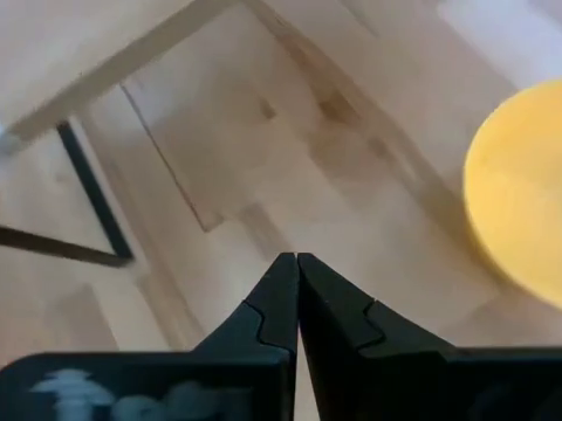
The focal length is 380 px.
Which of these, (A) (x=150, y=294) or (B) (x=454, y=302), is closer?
(B) (x=454, y=302)

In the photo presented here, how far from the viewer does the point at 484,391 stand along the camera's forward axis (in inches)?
1.41

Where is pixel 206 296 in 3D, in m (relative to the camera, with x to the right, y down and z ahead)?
(-0.048, 0.056, 0.245)

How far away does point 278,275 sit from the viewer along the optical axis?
8.9cm

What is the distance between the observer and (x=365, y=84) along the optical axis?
266mm

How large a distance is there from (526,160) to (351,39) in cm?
14.2

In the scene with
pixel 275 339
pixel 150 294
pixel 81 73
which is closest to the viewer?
pixel 275 339

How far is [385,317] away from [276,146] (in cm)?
20.7

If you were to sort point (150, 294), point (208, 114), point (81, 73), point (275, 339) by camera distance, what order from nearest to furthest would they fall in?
1. point (275, 339)
2. point (81, 73)
3. point (150, 294)
4. point (208, 114)

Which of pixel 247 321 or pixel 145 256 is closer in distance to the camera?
pixel 247 321

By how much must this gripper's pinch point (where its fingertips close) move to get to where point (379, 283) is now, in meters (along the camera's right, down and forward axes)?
(0.052, 0.025, 0.119)

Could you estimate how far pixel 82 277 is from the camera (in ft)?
0.87

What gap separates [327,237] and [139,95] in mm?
188

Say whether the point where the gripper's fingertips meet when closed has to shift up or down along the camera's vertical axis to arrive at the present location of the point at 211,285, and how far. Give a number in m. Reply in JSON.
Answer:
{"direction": "down", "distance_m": 0.030}

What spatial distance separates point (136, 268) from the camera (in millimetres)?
259

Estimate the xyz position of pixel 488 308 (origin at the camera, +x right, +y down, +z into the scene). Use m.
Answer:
(0.115, 0.054, 0.214)

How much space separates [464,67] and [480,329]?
16.6 centimetres

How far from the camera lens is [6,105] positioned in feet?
0.41

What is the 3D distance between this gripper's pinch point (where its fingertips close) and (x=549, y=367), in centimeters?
7.6

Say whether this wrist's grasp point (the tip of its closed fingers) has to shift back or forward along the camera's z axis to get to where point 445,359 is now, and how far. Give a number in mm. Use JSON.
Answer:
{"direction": "back", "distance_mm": 70}

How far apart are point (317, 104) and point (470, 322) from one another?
0.17m

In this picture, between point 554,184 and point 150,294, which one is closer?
point 554,184

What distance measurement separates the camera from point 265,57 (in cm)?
28.7

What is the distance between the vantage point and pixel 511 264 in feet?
0.69

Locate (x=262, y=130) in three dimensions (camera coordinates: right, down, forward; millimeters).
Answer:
(-13, -57, 271)

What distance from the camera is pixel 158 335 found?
24.4cm

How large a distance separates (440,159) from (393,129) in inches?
1.40
